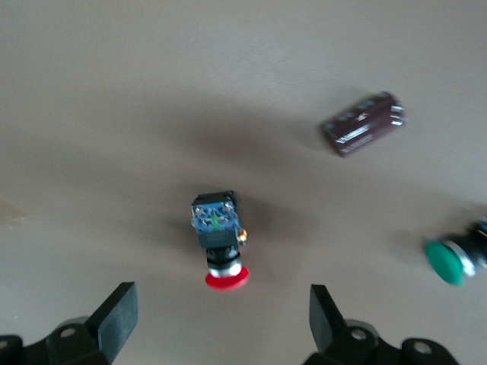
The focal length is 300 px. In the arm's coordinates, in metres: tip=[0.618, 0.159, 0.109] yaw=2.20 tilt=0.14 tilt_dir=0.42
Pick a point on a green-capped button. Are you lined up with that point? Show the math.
Green-capped button: pixel (449, 261)
Spot straight below the gripper: (233, 233)
Error right in the picture ≈ 0.178 m
Error up in the picture ≈ -0.027 m
Picture right, in the arm's axes = (cos(yaw), sin(yaw)) = (cos(2.20), sin(2.20)) = (-0.589, 0.808)
Picture up, in the arm's axes = (-sin(yaw), cos(yaw)) = (-0.808, -0.589)
Move = error right · picture right + error up · picture up = 0.178 · (-0.589, 0.808) + (-0.027) · (-0.808, -0.589) = (-0.083, 0.160) m
Target = tip + move = (0.618, 0.159) + (-0.083, 0.160) = (0.535, 0.319) m
Distance to move = √((-0.083)² + 0.160²) = 0.180 m
Lined up (within 0.02 m)? 0.180 ≥ 0.02, so no
